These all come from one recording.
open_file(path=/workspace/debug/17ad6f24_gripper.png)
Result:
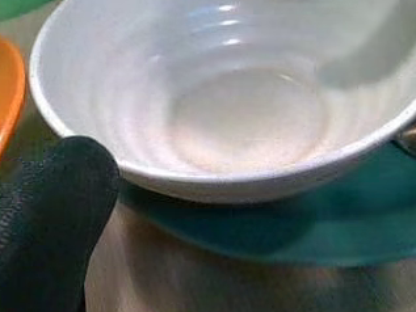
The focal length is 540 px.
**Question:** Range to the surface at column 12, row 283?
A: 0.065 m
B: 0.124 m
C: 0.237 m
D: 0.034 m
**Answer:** A

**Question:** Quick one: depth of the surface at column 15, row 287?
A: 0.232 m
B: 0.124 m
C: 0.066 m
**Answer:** C

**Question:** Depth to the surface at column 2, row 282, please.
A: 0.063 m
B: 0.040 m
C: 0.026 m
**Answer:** A

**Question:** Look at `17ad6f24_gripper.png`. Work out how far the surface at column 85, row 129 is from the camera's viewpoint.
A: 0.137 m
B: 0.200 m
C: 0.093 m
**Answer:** B

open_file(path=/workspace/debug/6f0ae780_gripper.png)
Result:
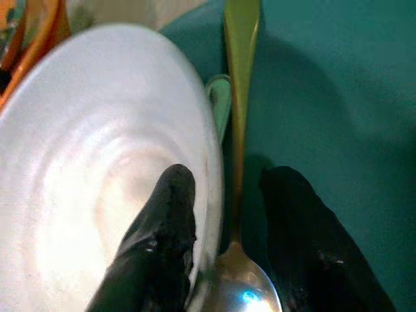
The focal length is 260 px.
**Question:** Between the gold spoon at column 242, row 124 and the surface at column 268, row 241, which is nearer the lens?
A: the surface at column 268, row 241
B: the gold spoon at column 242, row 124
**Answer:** A

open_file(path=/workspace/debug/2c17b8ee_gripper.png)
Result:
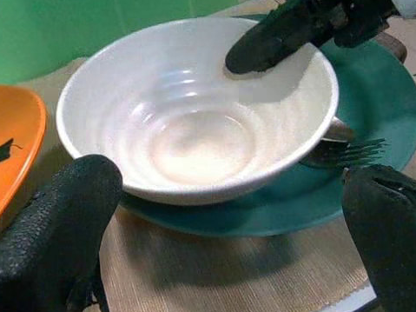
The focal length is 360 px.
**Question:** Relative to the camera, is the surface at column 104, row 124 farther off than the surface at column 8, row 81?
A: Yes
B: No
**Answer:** B

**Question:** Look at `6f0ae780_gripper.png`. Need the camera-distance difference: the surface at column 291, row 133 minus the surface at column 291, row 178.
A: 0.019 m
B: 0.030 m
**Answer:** B

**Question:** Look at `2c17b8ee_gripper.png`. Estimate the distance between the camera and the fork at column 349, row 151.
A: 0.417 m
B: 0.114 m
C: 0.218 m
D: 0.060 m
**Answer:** C

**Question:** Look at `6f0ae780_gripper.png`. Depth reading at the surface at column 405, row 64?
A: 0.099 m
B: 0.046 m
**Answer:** A

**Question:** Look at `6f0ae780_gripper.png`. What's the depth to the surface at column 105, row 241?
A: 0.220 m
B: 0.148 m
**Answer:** B

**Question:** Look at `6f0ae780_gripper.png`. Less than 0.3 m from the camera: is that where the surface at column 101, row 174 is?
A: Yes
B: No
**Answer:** A

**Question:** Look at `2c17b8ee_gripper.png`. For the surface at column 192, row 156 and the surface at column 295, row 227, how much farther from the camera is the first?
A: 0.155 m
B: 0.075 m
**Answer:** B

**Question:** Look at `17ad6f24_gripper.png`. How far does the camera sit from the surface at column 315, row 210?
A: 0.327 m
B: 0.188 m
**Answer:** B

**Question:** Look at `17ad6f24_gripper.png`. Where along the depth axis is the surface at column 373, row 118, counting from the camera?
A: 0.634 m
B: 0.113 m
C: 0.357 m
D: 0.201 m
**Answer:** D

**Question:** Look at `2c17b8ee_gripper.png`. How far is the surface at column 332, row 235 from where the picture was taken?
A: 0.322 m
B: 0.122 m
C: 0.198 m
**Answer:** C

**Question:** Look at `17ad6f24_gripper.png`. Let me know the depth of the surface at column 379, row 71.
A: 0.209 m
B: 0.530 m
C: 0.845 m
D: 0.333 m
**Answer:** A

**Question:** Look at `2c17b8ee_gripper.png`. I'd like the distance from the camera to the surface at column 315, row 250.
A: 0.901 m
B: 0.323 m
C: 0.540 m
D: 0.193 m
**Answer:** D

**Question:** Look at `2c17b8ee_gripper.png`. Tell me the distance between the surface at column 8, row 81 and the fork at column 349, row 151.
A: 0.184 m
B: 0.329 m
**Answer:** B

